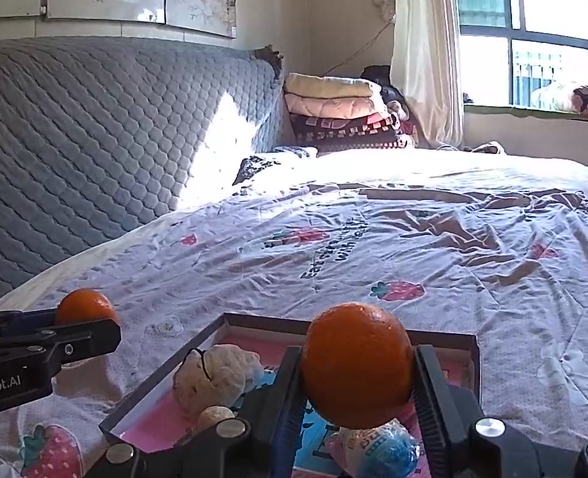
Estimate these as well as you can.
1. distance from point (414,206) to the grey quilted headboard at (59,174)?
Around 857 mm, point to point.
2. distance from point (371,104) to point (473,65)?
Around 1763 mm, point to point.
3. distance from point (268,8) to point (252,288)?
Around 2224 mm, point to point.
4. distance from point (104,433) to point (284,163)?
Around 1281 mm, point to point.
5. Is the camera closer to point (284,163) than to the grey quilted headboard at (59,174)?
no
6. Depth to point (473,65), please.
Around 2872 mm.
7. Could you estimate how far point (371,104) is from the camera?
1875 mm.
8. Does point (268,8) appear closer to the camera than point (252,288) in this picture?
no
